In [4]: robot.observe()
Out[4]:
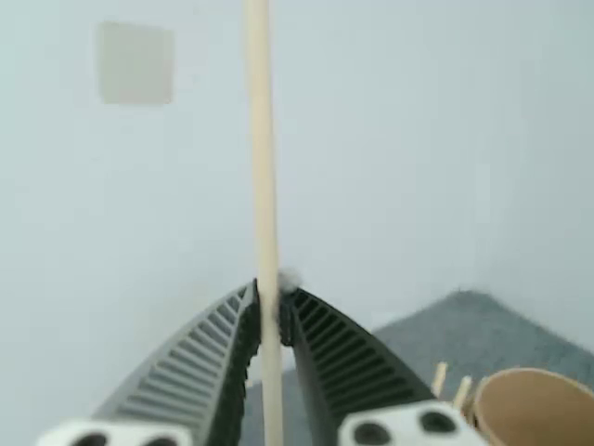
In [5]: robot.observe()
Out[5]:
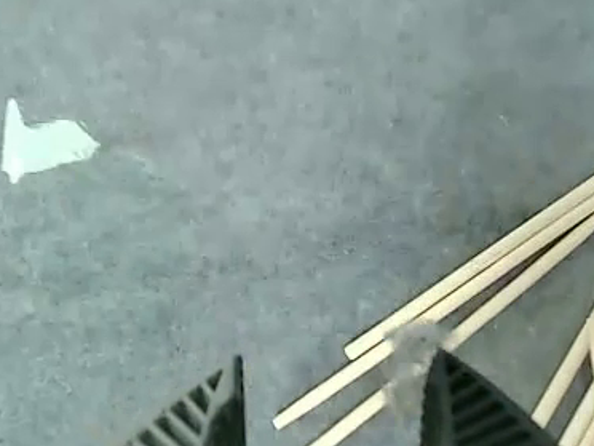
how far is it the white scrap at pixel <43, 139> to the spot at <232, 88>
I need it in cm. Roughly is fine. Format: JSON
{"answer_cm": 7}

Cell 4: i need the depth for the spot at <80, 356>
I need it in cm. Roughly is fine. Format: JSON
{"answer_cm": 42}

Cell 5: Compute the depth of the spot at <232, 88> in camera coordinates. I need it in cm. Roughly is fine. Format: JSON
{"answer_cm": 24}

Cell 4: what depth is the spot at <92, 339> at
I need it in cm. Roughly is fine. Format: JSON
{"answer_cm": 42}

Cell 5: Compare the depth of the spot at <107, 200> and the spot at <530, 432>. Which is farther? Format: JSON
{"answer": "spot at <107, 200>"}

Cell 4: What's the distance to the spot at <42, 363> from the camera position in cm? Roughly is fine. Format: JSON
{"answer_cm": 40}

